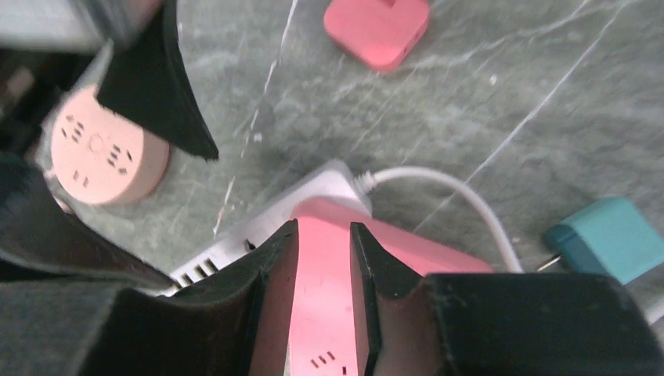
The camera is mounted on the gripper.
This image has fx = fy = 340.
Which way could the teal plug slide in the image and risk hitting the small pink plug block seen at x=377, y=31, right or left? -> Left
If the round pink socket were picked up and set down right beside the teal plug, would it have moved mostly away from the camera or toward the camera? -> Toward the camera
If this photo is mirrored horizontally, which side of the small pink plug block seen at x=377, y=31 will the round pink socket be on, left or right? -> Right
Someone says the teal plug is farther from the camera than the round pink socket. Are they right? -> No
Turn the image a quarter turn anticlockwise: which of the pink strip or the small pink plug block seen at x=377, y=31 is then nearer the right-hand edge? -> The pink strip
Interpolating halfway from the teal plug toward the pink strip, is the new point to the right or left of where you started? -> Left
